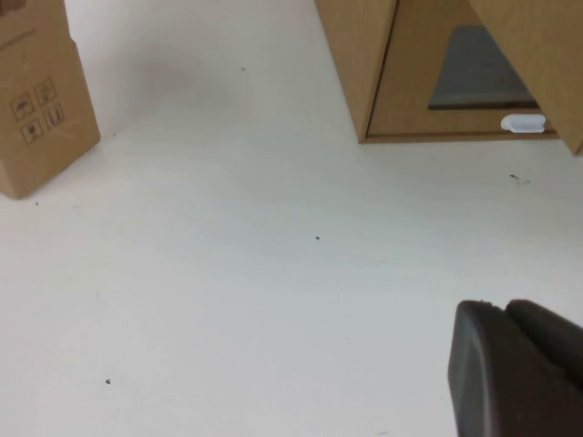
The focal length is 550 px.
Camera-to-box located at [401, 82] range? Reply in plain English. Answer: The camera is separated from the box located at [401, 82] by 0.414 meters.
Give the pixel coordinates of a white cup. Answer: I can't spot any white cup.
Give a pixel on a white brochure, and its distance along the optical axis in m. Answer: I can't answer that: there isn't a white brochure in the photo.
